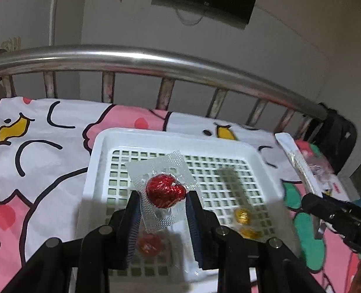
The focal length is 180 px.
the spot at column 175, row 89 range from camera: 1.47 meters.
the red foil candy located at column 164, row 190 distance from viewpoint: 0.12 meters.
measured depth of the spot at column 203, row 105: 1.61 meters.
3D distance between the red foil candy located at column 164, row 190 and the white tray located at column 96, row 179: 0.13 meters.
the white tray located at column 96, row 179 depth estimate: 0.21 meters.
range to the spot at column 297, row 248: 0.21 meters.
